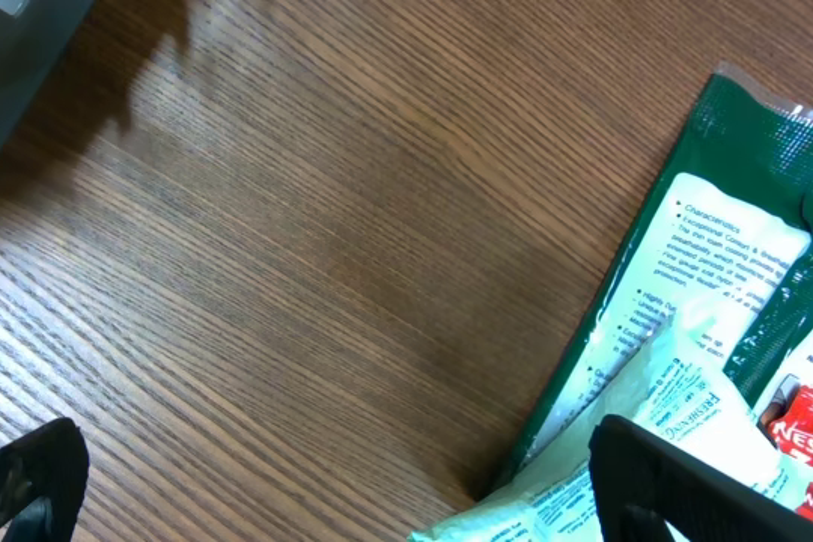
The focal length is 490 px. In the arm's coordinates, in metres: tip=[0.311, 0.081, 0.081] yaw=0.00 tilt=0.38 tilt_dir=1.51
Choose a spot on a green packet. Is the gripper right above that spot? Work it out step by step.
Green packet: at (720, 232)
Spot straight below the gripper: (333, 341)
Offset right in the picture: about 0.139 m
Offset up in the picture: about 0.043 m
Picture right, in the arm's axes = (cos(yaw), sin(yaw)) = (cos(0.00), sin(0.00)) = (1.000, 0.000)
Picture up, in the arm's axes = (-sin(yaw), cos(yaw)) = (0.000, 1.000)
Move = offset right * picture right + offset up * picture up = 0.139 * (1.000, 0.000) + 0.043 * (0.000, 1.000) = (0.139, 0.043) m
Goal = tip + move = (0.311, 0.081) + (0.139, 0.043) = (0.450, 0.124) m
Distance to move = sqrt(0.139^2 + 0.043^2) = 0.145 m
Lined up (within 0.02 m)? 0.145 >= 0.02, so no
